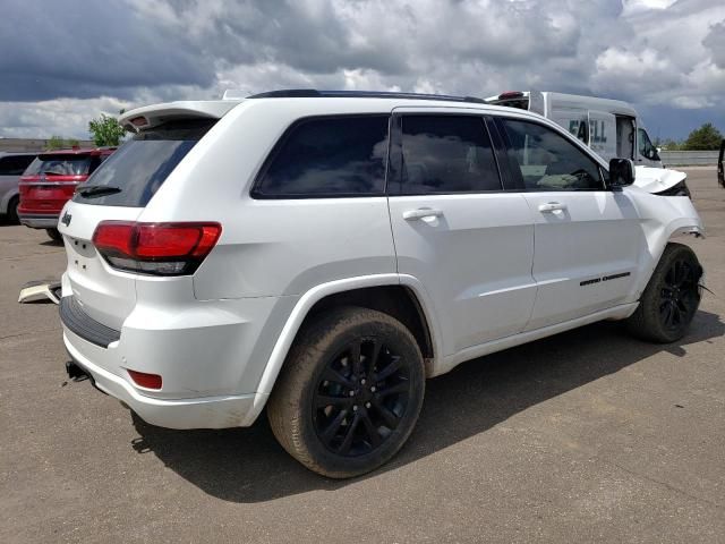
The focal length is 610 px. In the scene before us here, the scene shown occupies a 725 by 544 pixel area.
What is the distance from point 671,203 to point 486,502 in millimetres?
3145

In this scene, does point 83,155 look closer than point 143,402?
No

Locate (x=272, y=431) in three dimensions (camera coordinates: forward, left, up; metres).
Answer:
(3.25, 0.48, -0.85)

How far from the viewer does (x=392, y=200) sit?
121 inches

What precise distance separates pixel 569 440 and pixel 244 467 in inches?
70.2

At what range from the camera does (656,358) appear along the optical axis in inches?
185

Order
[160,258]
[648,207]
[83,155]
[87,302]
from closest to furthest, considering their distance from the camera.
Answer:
[160,258], [87,302], [648,207], [83,155]

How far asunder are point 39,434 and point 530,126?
355 cm

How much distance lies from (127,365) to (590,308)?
10.1 ft

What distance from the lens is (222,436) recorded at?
11.5 feet

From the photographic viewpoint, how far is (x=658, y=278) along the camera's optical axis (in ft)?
15.6

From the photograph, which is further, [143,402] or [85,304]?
[85,304]

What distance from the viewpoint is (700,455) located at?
127 inches

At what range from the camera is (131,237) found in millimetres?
2518

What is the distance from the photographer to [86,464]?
320cm

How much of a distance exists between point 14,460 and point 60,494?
523mm

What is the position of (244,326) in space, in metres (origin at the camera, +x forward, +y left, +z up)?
(2.60, 0.50, -0.23)

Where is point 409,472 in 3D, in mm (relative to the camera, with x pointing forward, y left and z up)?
(3100, -239, -1017)

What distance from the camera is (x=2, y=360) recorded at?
4.79 metres

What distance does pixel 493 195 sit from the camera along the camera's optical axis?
355 cm

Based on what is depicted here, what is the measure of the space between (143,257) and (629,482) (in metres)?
2.50

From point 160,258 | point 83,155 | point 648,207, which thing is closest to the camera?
point 160,258

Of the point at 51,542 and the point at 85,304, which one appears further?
the point at 85,304
